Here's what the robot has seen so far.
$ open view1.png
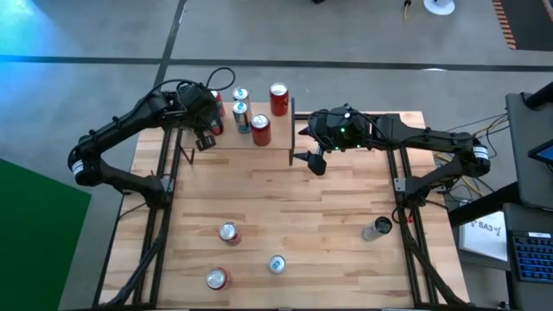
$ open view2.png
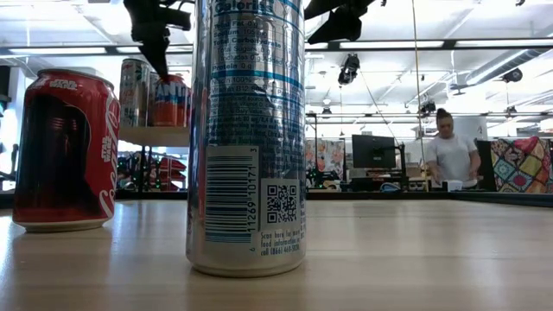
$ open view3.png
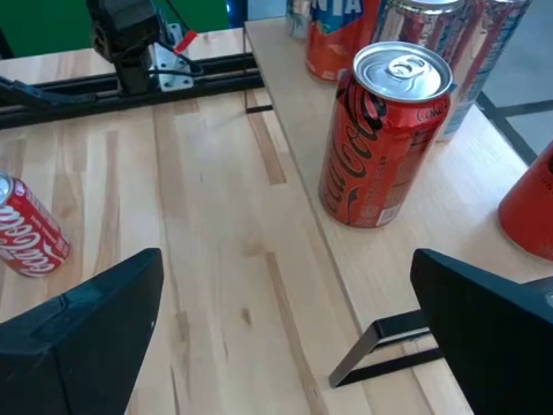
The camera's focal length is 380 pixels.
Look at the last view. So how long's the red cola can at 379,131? 126 mm.
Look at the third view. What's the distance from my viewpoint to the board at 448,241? 281 mm.
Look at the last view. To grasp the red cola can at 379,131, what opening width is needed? 59 mm.
